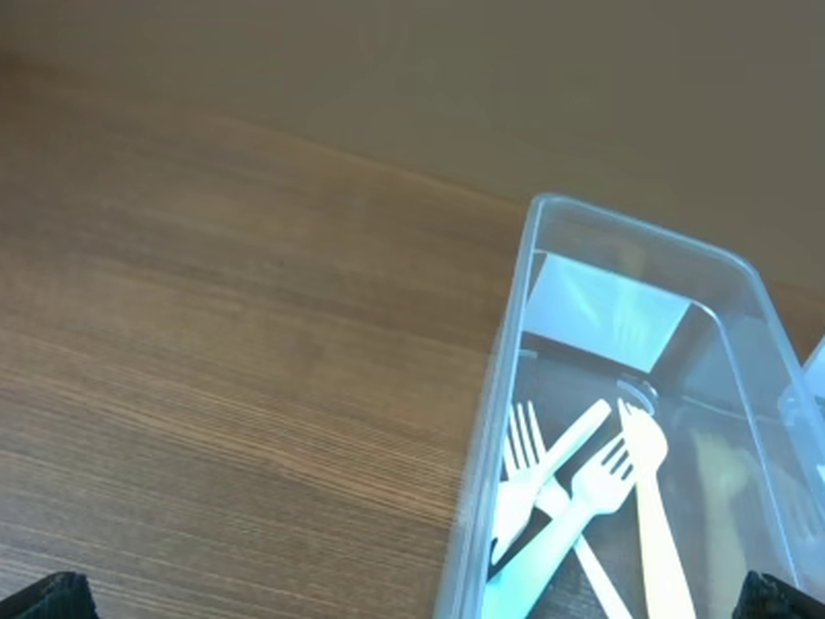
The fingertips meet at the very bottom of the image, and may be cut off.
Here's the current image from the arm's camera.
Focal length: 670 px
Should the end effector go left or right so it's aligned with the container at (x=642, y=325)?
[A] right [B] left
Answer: [A]
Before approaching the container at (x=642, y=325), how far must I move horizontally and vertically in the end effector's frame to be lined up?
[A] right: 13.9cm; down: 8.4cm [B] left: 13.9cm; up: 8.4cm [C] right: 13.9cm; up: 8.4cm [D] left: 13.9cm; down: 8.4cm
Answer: [A]
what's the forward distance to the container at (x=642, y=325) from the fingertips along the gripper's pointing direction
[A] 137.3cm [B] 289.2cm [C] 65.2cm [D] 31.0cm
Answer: [D]
